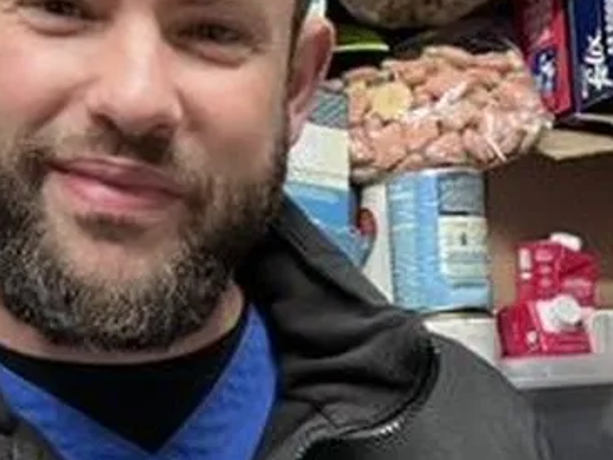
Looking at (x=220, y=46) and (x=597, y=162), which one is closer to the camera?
(x=220, y=46)

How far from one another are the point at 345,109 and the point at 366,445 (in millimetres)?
691

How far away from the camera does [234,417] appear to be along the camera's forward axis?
36.3 inches

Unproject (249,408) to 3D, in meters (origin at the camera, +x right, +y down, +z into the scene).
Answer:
(-0.03, 0.09, 0.93)

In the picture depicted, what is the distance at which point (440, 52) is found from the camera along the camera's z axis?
5.43 feet

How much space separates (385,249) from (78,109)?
2.58 ft

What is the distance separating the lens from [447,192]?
158 cm

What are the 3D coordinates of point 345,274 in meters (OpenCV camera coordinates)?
(0.02, 0.02, 1.00)

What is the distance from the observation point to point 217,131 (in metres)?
0.86

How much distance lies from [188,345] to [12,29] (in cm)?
19

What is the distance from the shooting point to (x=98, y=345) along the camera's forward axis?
2.83 ft

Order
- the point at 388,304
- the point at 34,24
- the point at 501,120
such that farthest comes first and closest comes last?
the point at 501,120 → the point at 388,304 → the point at 34,24

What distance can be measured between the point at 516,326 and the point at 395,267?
13 cm

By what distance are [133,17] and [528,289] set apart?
893 mm

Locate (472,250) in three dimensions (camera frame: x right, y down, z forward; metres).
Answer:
(0.15, 0.02, 1.59)

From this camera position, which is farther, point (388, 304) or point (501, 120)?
point (501, 120)

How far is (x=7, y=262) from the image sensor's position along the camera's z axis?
33.9 inches

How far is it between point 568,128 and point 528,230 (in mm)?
109

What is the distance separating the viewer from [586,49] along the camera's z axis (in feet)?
5.45

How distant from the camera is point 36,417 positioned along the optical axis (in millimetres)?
874

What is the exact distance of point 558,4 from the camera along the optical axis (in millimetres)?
1690

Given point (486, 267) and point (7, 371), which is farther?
point (486, 267)

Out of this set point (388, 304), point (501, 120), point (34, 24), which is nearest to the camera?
point (34, 24)
